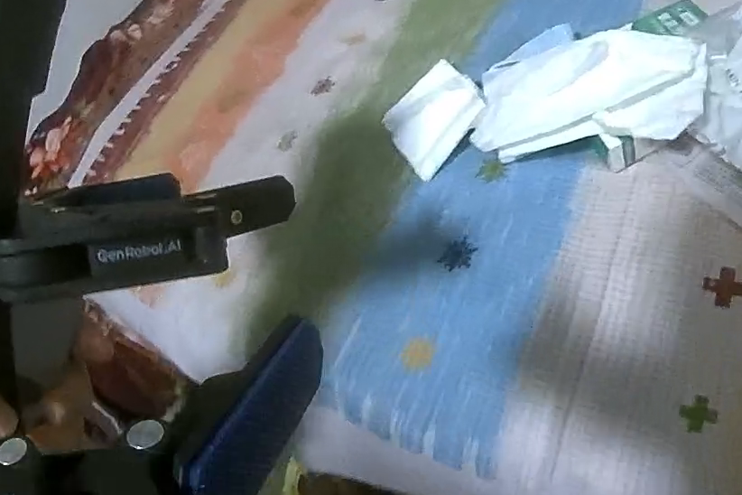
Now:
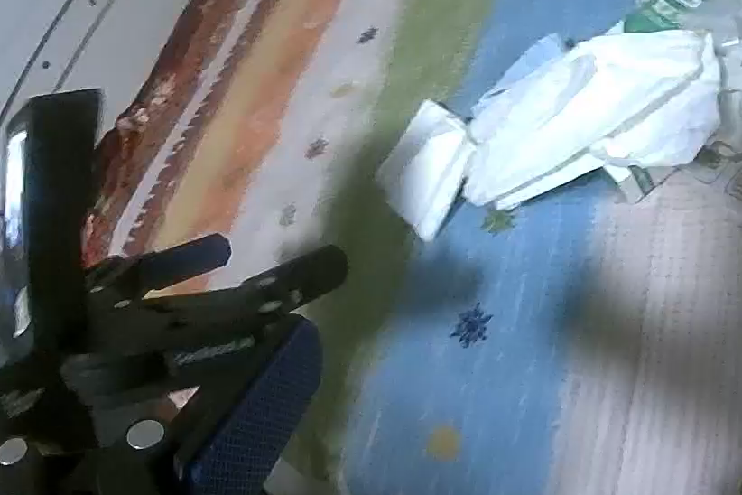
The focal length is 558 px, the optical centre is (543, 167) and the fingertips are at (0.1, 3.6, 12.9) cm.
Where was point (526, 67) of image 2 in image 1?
[538, 46]
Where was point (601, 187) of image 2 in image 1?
[589, 155]
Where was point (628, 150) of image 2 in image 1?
[623, 123]
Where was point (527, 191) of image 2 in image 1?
[530, 145]
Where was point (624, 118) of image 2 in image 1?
[623, 98]
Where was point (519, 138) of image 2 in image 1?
[531, 100]
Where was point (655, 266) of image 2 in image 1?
[627, 224]
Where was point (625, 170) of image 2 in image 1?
[616, 139]
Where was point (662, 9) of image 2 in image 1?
[665, 20]
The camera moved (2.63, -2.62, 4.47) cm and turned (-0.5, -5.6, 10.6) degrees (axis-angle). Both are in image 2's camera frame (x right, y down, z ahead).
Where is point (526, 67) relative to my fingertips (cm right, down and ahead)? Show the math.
Match in image 1: (538, 46)
Lens distortion: small
Without the rotation = (538, 46) rotated by (0.5, 5.6, -10.6) degrees = (570, 39)
Parallax in x = 570 - 526 = 44 px
Pixels from centre = 570 - 543 = 27 px
Depth = (focal length × move right - pixels from centre × move ahead) / parallax = (558 × 2.63 - 27 × 4.47) / 44 = (1467.54 - 120.69) / 44 = 1346.85 / 44 = 30.6 cm
Right of the camera = (x - centre x) × depth / focal length = (526 - 543) × 30.6 / 558 = -0.9 cm
Down from the camera = (y - centre y) × depth / focal length = (67 - 167) × 30.6 / 558 = -5.5 cm
From the fingertips = (right, down, depth) - fingertips = (-0.9, -5.5, 30.6) - (0.1, 3.6, 12.9) = (-1.0, -9.1, 17.7) cm
Is that point where the fingertips would close? no
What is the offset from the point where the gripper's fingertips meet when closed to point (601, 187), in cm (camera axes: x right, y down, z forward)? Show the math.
Match in image 1: (589, 155)
Lens distortion: small
Without the rotation = (589, 155) rotated by (0.5, 5.6, -10.6) degrees = (641, 137)
Parallax in y = 137 - 187 = -50 px
Pixels from centre = 137 - 167 = -30 px
Depth = (focal length × move down - pixels from centre × move ahead) / parallax = (558 × (-2.62) - (-30) × 4.47) / (-50) = (-1461.96 - (-134.1)) / (-50) = -1327.86 / (-50) = 26.6 cm
Right of the camera = (x - centre x) × depth / focal length = (601 - 543) × 26.6 / 558 = 2.8 cm
Down from the camera = (y - centre y) × depth / focal length = (187 - 167) × 26.6 / 558 = 1.0 cm
From the fingertips = (right, down, depth) - fingertips = (2.8, 1.0, 26.6) - (0.1, 3.6, 12.9) = (2.7, -2.6, 13.7) cm
Is that point where the fingertips would close? no
